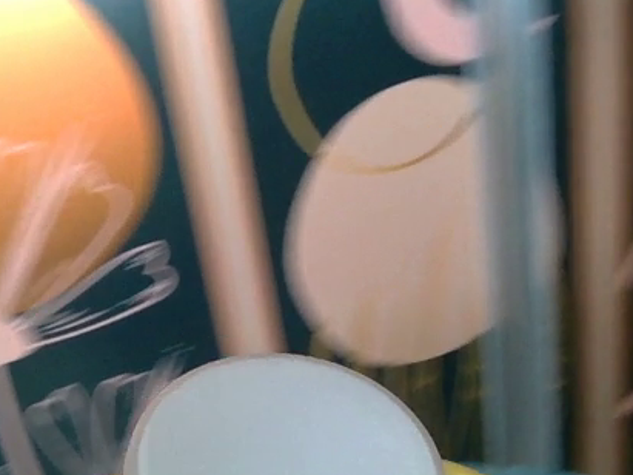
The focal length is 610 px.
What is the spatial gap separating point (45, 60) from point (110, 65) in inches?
1.68

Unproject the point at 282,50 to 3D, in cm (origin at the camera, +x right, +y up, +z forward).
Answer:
(-2.7, 14.0, 46.8)

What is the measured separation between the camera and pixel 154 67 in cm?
43.2

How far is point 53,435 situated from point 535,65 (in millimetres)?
483

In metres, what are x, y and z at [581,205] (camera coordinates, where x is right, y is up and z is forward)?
(0.212, 0.024, 0.514)

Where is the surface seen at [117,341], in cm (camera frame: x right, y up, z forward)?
(-15.4, -8.1, 45.6)

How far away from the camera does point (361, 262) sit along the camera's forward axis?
531 mm

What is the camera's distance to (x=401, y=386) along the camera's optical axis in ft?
1.89

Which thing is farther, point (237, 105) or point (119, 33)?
point (237, 105)

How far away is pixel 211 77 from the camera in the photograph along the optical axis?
0.45 m

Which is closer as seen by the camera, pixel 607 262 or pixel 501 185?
pixel 607 262

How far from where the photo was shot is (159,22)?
1.404 feet

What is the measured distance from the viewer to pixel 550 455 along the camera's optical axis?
0.61 meters

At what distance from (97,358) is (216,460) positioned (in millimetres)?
423

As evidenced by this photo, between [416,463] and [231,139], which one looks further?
[231,139]

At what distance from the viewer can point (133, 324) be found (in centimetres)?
45.9

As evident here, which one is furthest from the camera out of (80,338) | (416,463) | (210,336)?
(210,336)

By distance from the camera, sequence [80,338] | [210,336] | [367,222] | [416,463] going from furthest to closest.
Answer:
[367,222] > [210,336] > [80,338] > [416,463]

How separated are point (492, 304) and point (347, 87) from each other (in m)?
0.25

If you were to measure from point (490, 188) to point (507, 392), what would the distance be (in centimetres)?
20.5

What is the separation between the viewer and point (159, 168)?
1.463 feet

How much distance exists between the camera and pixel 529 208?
547 mm

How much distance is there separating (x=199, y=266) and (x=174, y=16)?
0.598ft
